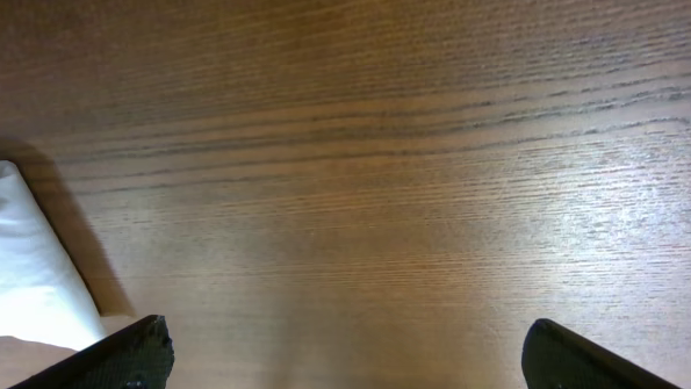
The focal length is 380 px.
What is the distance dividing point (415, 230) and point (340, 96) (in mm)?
82

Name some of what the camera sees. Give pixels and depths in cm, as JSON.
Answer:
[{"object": "shirt", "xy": [27, 269], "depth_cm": 25.3}]

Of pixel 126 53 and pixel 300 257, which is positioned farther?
pixel 300 257

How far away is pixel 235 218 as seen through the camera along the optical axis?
21.9cm

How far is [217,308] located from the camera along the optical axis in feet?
0.871

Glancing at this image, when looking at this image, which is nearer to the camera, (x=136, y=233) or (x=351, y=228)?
(x=351, y=228)

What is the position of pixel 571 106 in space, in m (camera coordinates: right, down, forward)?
(0.095, -0.037, 0.158)

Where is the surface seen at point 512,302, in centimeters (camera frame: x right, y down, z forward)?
(9.9, 6.4, 22.1)

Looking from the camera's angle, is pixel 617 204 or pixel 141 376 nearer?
pixel 141 376

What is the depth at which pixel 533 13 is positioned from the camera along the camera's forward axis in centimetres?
14.2

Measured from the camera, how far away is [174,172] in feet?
0.679

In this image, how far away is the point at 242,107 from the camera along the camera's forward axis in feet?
0.593

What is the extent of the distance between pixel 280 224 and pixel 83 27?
0.434ft

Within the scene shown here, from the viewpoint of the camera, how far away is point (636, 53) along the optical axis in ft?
0.471

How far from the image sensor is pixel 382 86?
0.165 m

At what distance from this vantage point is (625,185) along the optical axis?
17.2cm

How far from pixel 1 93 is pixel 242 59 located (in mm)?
137

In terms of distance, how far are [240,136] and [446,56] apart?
10.4 cm
